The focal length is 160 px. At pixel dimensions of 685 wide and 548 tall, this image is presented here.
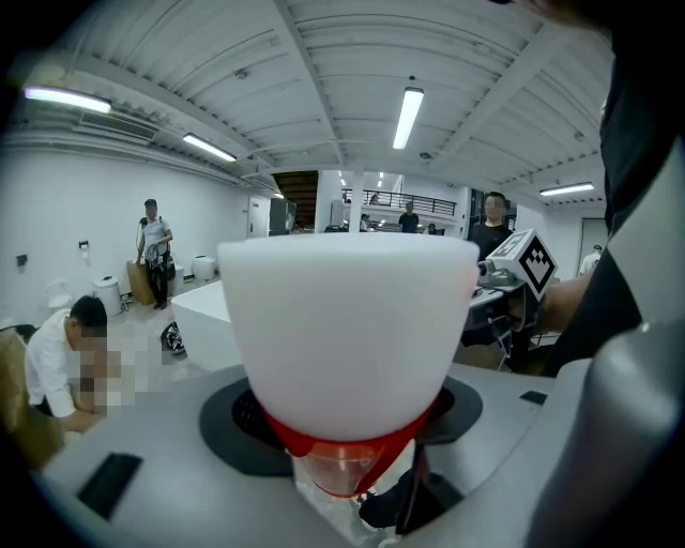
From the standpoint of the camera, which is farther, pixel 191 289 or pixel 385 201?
pixel 385 201

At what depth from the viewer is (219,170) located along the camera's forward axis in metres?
2.985

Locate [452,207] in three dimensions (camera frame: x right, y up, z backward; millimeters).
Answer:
(6119, 3786, -7566)

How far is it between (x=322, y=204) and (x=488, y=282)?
4125 mm

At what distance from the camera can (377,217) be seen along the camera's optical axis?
827.9 cm

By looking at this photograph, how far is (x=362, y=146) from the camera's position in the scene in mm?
2668

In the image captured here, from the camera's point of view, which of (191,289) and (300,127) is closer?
(300,127)

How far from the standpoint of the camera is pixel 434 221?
7.843 metres

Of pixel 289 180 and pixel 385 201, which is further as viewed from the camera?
pixel 385 201

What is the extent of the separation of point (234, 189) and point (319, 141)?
3.381m

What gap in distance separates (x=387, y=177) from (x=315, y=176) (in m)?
4.568

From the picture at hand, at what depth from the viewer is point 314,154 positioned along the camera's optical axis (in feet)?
10.003

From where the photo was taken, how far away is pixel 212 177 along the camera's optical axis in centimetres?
308.7

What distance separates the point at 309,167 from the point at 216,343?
384.5cm

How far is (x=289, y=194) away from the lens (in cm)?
445.5

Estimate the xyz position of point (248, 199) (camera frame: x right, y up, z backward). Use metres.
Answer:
(-3.133, 2.558, -4.736)

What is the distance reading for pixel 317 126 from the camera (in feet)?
6.848

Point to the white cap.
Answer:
[348,321]
